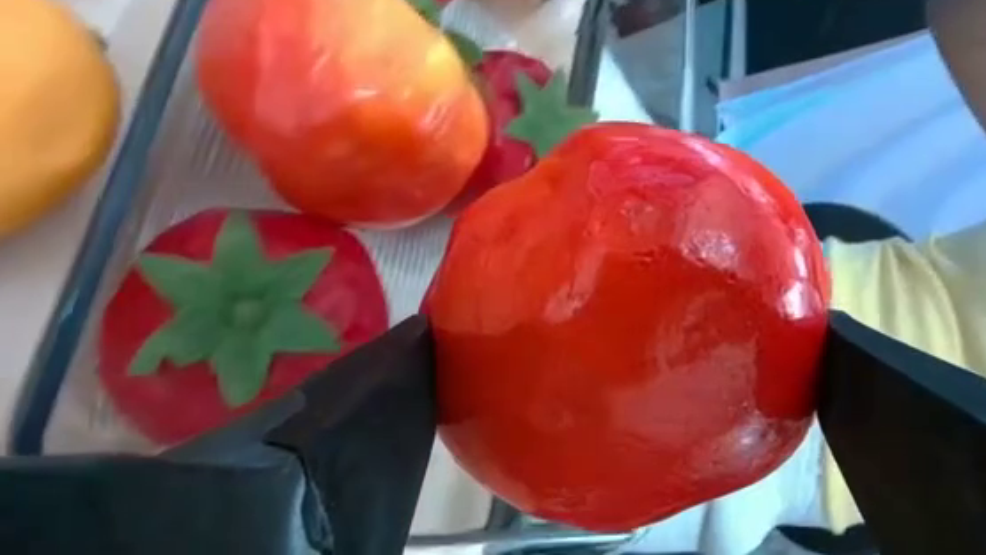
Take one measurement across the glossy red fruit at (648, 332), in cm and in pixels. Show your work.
Real size ≈ 6.5 cm
Endpoints: (428, 295), (817, 361)
Size in pixels = √((817 - 428)² + (361 - 295)²) = 395 px
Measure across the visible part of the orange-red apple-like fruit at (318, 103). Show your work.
Real size ≈ 5.5 cm
Endpoints: (253, 159), (422, 16)
Size in pixels = √((422 - 253)² + (159 - 16)²) = 221 px
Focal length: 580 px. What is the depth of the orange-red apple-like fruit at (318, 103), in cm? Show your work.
Distance from the camera = focal length · real size / size in pixels = 580 · 5.5 / 221 = 14.4 cm
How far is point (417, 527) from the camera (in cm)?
22.2
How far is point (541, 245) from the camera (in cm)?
8.6
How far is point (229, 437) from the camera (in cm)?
6.2
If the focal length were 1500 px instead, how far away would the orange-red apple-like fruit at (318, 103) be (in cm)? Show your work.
Distance from the camera = focal length · real size / size in pixels = 1500 · 5.5 / 221 = 37.3 cm
